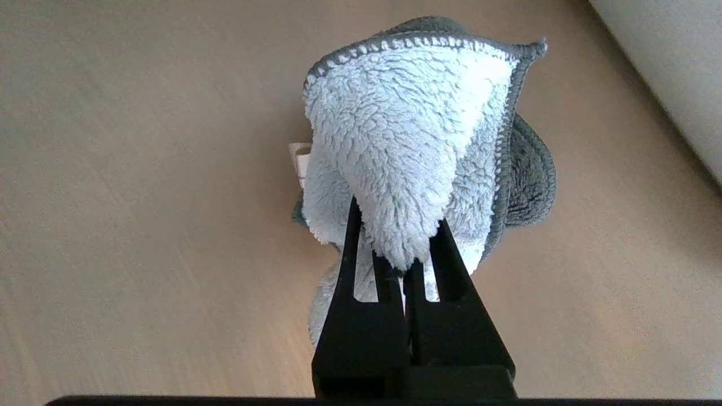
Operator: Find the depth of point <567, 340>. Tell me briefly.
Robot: 31.6 cm, roughly.
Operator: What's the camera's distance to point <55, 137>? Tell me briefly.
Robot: Maybe 23.4 cm.
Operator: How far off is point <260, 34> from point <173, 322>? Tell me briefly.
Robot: Estimated: 20.2 cm.
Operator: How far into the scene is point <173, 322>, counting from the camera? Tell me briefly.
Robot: The camera is 23.0 cm from point <173, 322>.
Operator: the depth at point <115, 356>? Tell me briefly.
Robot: The camera is 22.2 cm from point <115, 356>.
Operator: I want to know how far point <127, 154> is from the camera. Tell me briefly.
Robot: I'd estimate 23.6 cm.
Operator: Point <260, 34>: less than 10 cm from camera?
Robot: No
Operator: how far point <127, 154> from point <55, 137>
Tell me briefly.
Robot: I get 4.7 cm.
